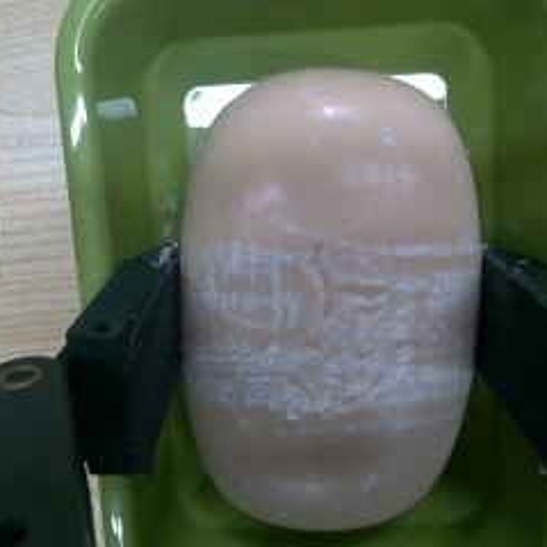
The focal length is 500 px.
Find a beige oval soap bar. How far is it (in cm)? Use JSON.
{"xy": [329, 245], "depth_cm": 7.3}
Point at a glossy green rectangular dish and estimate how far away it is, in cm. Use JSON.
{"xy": [151, 53], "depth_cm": 10.3}
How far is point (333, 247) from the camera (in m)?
0.07
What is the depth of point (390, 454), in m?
0.08
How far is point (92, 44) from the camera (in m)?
0.09
